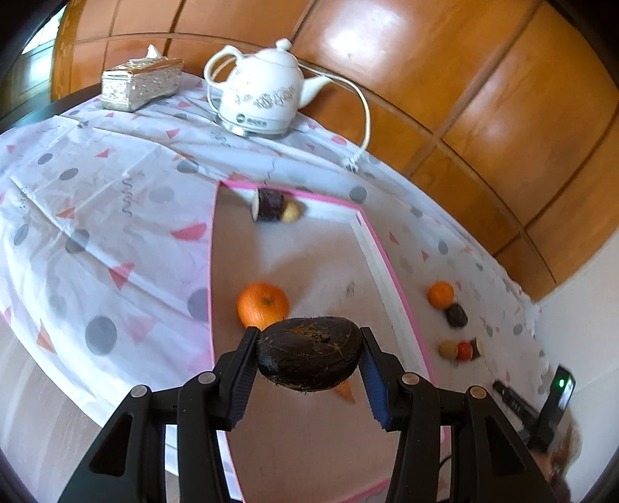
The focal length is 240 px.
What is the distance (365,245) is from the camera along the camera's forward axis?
11.50 inches

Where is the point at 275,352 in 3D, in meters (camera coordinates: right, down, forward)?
(-0.013, 0.033, 0.091)

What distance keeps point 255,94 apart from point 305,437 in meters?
0.455

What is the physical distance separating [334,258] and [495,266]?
599mm

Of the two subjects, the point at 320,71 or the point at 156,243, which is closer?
the point at 156,243

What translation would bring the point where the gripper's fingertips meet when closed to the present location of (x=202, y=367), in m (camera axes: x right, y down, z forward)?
(-0.075, 0.035, 0.018)

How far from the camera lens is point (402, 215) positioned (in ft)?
1.321

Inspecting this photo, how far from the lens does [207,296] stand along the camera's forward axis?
18.1 cm

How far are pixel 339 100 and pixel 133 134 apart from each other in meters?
0.417

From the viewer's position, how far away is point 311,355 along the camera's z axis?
0.089m

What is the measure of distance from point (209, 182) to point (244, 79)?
0.214 meters

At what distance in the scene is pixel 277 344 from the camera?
0.306 feet

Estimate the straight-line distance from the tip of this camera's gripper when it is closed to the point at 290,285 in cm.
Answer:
9.4

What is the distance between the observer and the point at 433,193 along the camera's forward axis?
0.510m

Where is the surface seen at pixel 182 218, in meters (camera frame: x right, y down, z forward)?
(-0.129, -0.052, 0.216)

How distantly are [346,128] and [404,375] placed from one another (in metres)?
0.533

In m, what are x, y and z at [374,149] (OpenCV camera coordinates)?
(0.154, -0.278, 0.485)

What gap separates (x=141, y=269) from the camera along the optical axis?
0.166 meters

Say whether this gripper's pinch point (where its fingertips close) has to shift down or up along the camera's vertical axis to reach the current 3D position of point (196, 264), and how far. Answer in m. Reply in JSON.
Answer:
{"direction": "up", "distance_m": 0.039}

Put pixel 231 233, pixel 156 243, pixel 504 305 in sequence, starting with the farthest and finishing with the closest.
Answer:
pixel 504 305 > pixel 231 233 > pixel 156 243

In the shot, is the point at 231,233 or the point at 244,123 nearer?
the point at 231,233

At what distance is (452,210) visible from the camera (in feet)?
1.709

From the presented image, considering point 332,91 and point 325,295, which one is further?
point 332,91

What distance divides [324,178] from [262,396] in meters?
0.311

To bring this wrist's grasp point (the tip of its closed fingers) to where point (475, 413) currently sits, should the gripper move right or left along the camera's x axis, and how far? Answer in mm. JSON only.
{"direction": "right", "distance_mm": 54}

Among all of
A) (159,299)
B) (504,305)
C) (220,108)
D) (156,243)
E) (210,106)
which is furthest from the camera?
(504,305)

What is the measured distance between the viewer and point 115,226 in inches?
6.83
